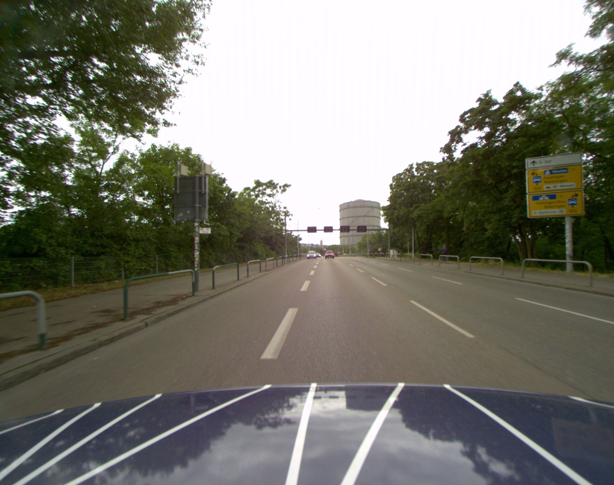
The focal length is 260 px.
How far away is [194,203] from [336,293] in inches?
244

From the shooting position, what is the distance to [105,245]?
1183 centimetres

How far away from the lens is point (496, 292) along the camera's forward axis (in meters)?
9.35

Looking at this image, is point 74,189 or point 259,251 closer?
point 74,189

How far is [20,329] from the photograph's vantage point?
5639 millimetres

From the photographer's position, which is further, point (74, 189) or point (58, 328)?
point (74, 189)

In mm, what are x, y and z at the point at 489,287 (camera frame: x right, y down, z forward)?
(7616, 1881, 10479)

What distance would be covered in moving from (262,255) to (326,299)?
28.8 metres

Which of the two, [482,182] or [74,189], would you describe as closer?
[74,189]

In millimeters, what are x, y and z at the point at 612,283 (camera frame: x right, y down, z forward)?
(12196, 1650, 9874)

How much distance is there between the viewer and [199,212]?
969 centimetres

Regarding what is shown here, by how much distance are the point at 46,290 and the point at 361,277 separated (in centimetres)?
1331

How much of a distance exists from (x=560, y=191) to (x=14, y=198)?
910 inches

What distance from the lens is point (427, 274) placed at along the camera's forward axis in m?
15.6

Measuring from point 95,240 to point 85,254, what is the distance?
1.44 metres

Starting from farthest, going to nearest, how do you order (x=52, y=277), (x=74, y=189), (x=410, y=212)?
1. (x=410, y=212)
2. (x=74, y=189)
3. (x=52, y=277)

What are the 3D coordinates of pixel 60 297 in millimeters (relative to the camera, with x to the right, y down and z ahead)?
(-8372, 1880, 9014)

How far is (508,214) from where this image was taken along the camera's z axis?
1596 centimetres

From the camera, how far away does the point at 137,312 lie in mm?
7125

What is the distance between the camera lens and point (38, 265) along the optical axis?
30.5ft

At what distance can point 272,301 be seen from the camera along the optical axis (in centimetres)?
842

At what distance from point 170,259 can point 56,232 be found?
6.98 meters

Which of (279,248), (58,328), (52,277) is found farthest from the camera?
(279,248)
